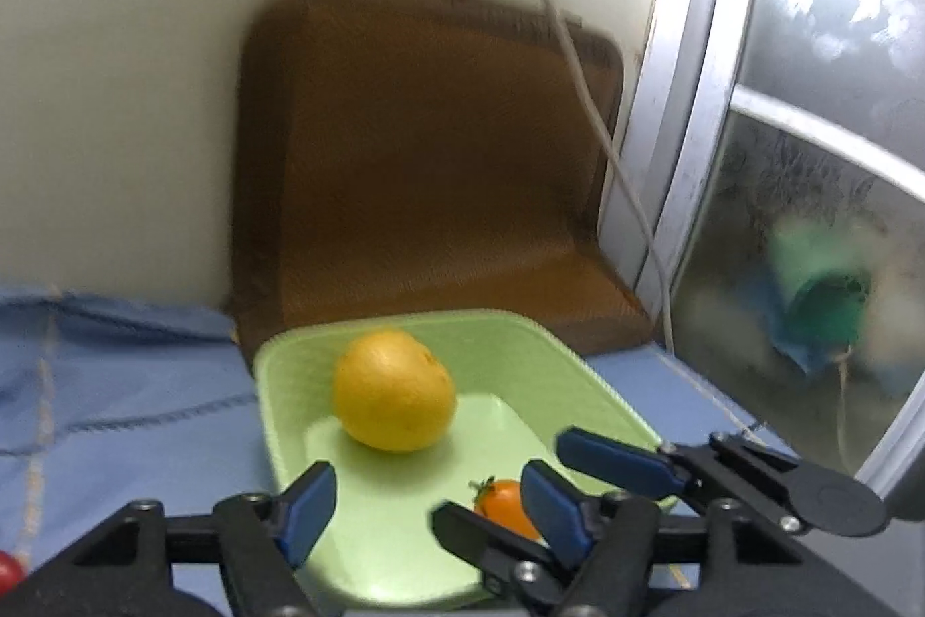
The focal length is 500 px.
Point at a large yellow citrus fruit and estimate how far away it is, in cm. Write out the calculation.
Location: (394, 390)
Endpoints: (345, 349), (439, 442)
Apparent size = √((439 − 345)² + (442 − 349)²) = 132 px
True size ≈ 6.8 cm
Distance from the camera = focal length × true size ÷ apparent size = 500 × 6.8 ÷ 132 = 25.8 cm
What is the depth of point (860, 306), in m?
0.35
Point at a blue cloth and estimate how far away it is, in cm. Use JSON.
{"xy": [56, 377], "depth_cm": 27.0}
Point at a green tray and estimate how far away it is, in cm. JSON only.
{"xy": [591, 377], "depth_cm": 26.9}
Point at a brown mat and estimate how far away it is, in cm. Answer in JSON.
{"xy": [424, 163], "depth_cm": 37.7}
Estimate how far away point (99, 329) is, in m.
0.31
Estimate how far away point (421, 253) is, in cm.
42.7
